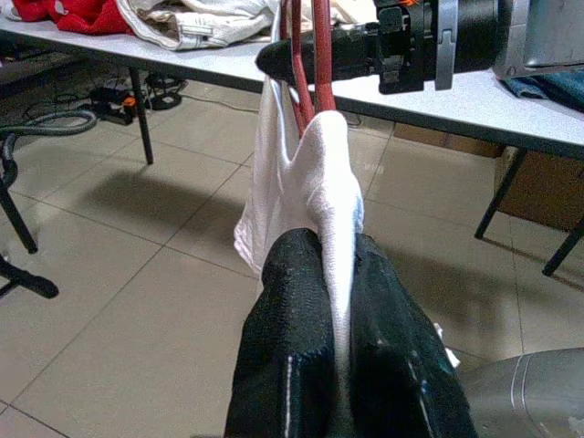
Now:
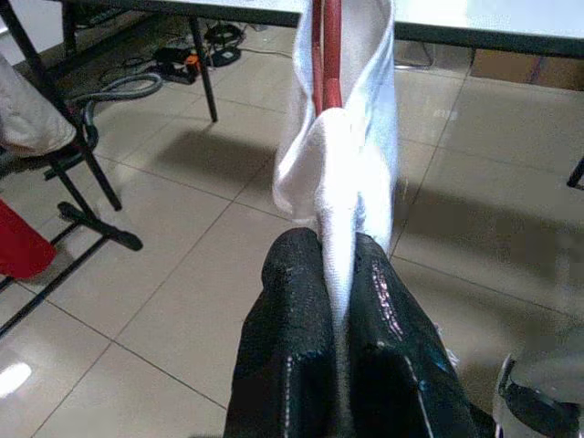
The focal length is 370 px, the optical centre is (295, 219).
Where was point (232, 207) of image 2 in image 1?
[163, 252]
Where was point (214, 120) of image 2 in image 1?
[150, 163]
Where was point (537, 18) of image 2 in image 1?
[435, 99]
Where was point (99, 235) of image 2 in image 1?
[7, 280]
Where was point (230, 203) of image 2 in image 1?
[161, 247]
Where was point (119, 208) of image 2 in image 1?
[33, 250]
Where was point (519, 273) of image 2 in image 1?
[438, 318]
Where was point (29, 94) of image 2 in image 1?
out of view
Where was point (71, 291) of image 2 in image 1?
out of view
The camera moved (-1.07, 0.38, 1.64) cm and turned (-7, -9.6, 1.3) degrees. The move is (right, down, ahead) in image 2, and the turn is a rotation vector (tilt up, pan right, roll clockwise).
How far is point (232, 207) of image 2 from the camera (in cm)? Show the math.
In image 1: (163, 252)
Lens distortion: small
Without the rotation = (163, 252) rotated by (7, 9.6, -1.3) degrees = (230, 208)
Shift in x = 230 - 232 = -2 px, too small to triangulate
Estimated depth ≈ 120.3 cm
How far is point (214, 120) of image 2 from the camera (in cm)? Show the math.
In image 1: (150, 163)
Lens distortion: small
Without the rotation = (150, 163) rotated by (7, 9.6, -1.3) degrees = (213, 122)
Shift in y = 122 - 120 = 2 px, too small to triangulate
Estimated depth ≈ 154.3 cm
